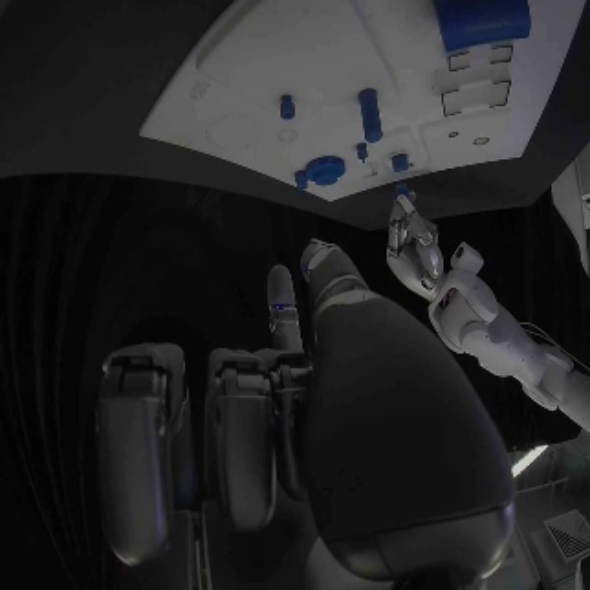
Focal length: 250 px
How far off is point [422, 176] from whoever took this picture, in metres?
0.461
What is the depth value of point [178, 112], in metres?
0.213
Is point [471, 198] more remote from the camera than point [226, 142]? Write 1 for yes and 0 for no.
1
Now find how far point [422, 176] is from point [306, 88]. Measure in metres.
0.372
